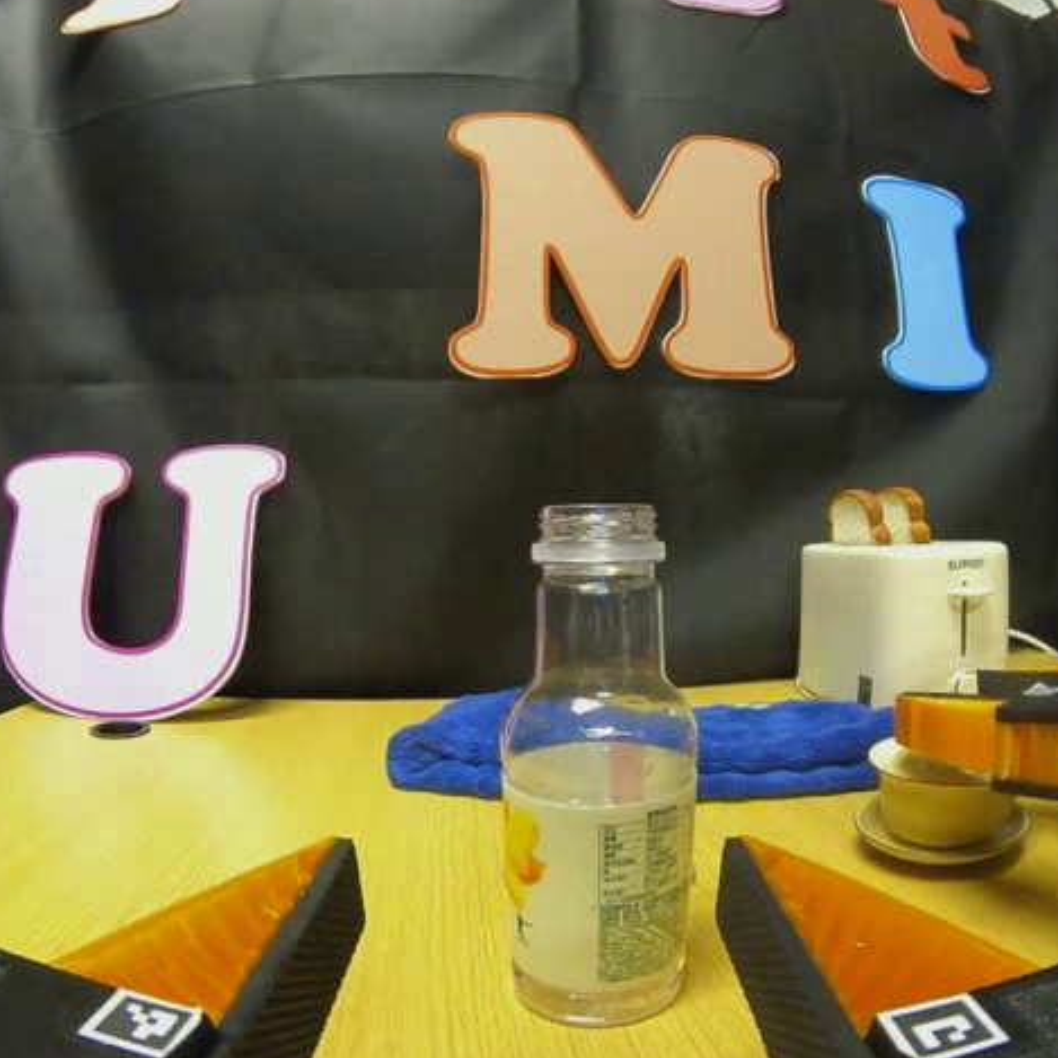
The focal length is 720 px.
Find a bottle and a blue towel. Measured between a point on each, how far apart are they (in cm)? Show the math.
Bottle: at (596, 734), depth: about 18.1 cm
Blue towel: at (786, 745), depth: about 40.0 cm
Difference in the image plane: about 15.7 cm
Depth difference = 40.0 - 18.1 = 21.9 cm
Distance = sqrt(difference in the image plane^2 + depth difference^2) = sqrt(15.7^2 + 21.9^2) = 26.9 cm
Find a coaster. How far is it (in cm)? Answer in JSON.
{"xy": [885, 842], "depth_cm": 28.4}
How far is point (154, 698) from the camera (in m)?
0.544
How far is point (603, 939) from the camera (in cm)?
17.8
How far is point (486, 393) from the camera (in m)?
0.656
